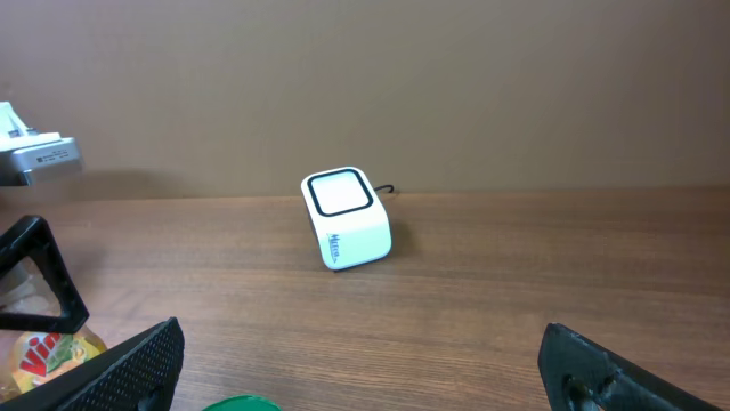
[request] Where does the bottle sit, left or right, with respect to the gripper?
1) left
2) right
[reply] 1
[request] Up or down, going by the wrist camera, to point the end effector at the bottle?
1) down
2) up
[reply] 1
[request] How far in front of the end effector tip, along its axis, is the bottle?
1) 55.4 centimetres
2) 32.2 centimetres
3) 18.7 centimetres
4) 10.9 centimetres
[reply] 4
